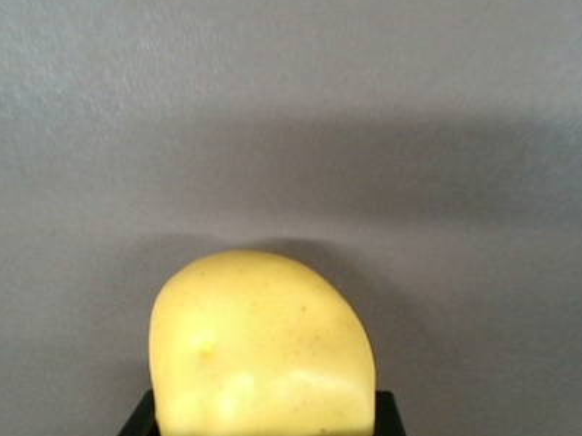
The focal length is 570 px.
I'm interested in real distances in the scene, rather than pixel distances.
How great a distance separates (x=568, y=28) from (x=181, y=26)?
0.346ft

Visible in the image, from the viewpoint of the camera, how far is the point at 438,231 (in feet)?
0.54

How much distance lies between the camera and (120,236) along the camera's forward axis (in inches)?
6.50

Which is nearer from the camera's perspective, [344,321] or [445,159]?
[344,321]

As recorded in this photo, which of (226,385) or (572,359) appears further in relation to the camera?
(572,359)

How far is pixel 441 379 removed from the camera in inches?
6.74

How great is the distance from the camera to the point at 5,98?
0.522 ft

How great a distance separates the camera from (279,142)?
160 mm

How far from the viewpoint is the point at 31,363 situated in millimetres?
173

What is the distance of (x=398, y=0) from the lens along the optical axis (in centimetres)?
15.2

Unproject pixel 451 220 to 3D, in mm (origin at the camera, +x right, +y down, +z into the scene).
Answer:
(46, 1, 163)

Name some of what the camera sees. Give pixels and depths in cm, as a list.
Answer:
- potato [261,385]: 12.6 cm

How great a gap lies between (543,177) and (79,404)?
155mm

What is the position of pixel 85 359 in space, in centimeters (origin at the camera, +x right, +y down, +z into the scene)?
(-6.2, 4.3, 17.2)

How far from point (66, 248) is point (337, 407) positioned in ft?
0.30

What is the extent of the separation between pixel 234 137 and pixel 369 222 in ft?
0.15

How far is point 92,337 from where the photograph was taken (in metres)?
0.17
